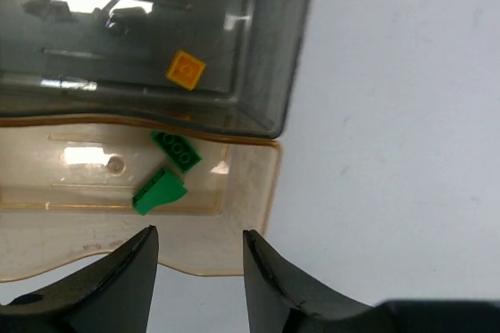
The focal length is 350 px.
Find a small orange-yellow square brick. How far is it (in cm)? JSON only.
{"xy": [185, 70], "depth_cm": 19.7}
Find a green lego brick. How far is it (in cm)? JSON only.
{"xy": [165, 187], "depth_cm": 21.6}
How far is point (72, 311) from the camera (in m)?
0.066
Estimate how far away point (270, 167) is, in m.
0.178
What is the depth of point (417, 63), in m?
0.240
